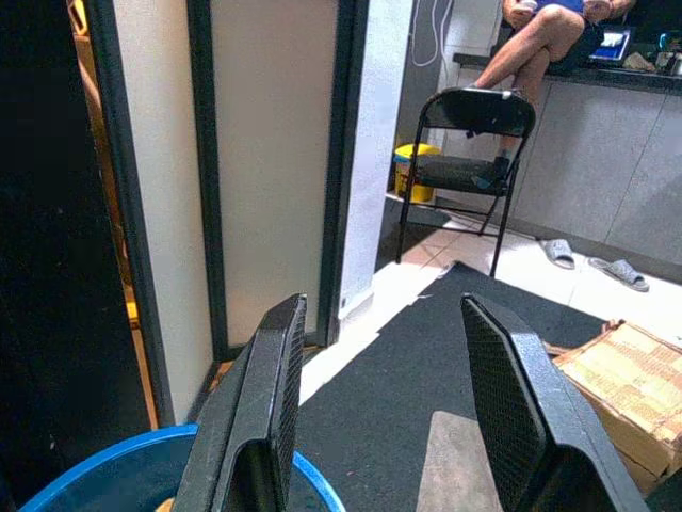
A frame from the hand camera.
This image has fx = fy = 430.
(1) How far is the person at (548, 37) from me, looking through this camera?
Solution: 1.524m
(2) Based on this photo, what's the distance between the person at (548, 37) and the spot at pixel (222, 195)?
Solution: 1.308m
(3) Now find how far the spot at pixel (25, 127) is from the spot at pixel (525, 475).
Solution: 0.379m
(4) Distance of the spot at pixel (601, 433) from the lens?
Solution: 0.069m
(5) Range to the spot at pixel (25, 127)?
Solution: 0.313m
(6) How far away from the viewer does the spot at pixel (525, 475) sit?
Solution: 0.072m
